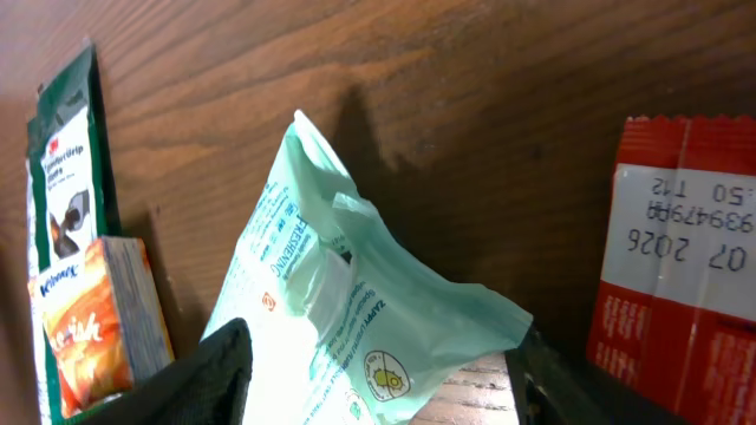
The TCP reaches the packet near (366, 326) after a tool-frame translation of 0.2 cm left, 0.5 cm up and 0.3 cm forward.
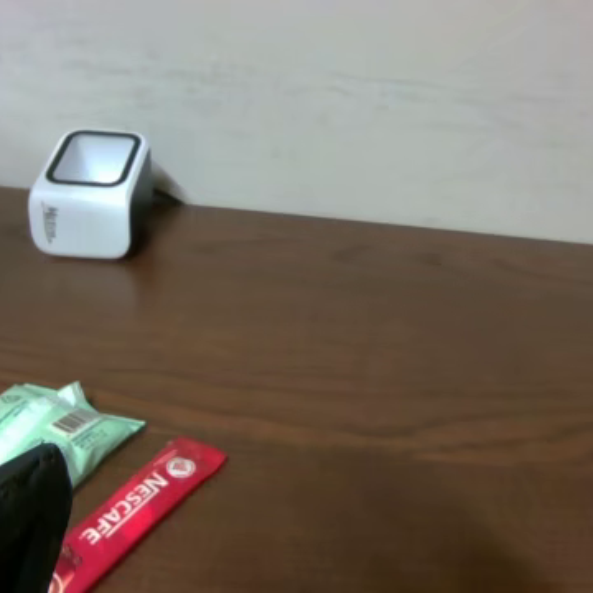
The TCP reaches the red packet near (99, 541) after a tool-frame translation of 10.8 cm left, 13.5 cm down and 10.4 cm forward.
